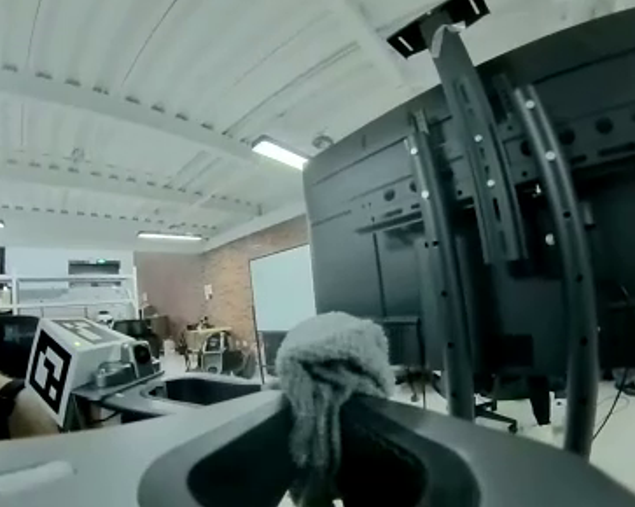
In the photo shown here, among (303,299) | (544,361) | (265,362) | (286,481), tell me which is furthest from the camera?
(265,362)

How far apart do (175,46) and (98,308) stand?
14.159 ft

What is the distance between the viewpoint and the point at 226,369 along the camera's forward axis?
379.3cm

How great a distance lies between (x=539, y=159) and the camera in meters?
0.33

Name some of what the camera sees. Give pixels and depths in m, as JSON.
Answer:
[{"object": "grey cloth", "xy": [327, 357], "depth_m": 0.092}]

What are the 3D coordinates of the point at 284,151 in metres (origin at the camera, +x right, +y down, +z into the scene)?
(-0.300, -0.926, 2.289)

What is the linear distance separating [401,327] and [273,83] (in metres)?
2.17

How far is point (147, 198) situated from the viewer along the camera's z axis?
3.35m

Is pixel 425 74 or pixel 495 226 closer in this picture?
pixel 495 226

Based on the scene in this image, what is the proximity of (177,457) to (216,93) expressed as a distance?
8.279 ft

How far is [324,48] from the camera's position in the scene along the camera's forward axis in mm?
1650

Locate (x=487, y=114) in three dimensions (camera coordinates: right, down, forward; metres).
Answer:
(0.314, -0.260, 0.409)

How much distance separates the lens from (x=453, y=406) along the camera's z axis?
401 millimetres

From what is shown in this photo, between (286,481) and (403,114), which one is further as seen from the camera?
(403,114)

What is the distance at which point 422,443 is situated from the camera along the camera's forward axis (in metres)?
0.06

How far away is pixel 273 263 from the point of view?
3.00 meters

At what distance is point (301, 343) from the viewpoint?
9.2 cm

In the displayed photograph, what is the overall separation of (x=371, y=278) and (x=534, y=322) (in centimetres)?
41.1
